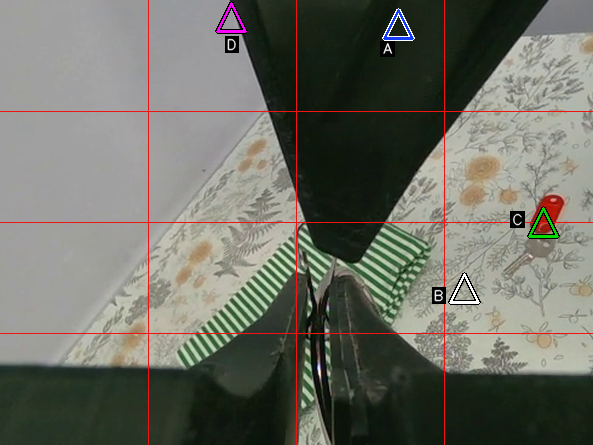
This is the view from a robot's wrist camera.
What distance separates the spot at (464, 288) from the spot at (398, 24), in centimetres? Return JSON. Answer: {"estimate_cm": 40.1}
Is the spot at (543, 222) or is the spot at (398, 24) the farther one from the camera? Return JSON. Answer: {"estimate": "spot at (543, 222)"}
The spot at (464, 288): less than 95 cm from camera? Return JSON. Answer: {"estimate": true}
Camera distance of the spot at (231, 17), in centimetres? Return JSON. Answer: {"estimate_cm": 83.3}
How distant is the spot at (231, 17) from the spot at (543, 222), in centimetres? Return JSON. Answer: {"estimate_cm": 63.7}
